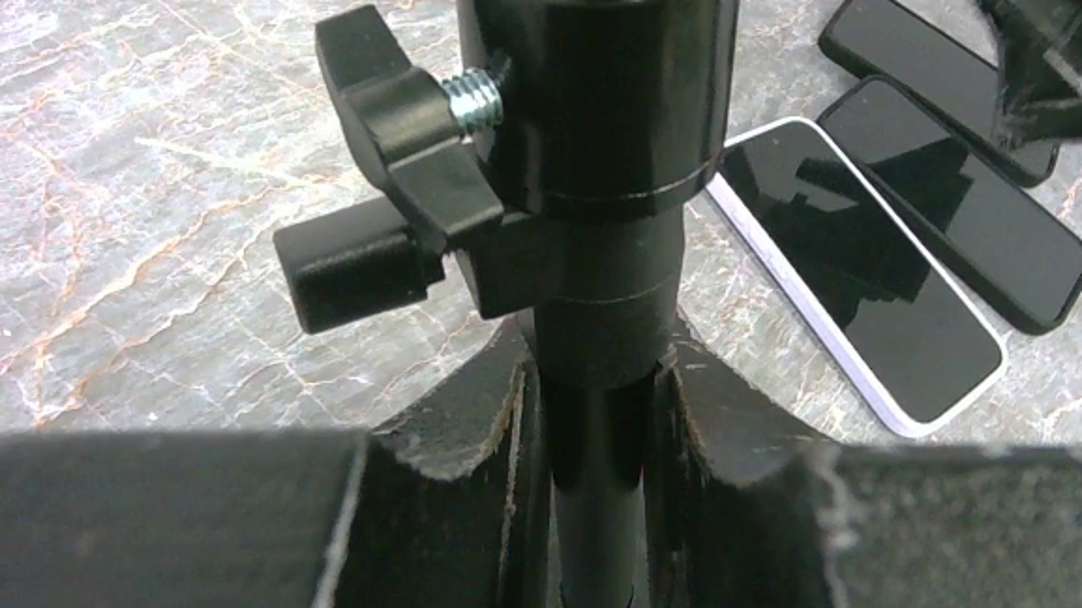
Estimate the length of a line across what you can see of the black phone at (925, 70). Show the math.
True size ≈ 15.0 cm
Opposite edges: (837, 12), (1056, 157)
Size in pixels = √((1056 - 837)² + (157 - 12)²) = 263 px
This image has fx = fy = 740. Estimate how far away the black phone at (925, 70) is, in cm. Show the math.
Distance from the camera = focal length · true size / size in pixels = 740 · 15.0 / 263 = 42.2 cm
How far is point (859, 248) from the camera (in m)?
0.33
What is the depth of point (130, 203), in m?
0.25
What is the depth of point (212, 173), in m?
0.27
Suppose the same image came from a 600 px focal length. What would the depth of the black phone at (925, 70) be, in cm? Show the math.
Distance from the camera = focal length · true size / size in pixels = 600 · 15.0 / 263 = 34.2 cm
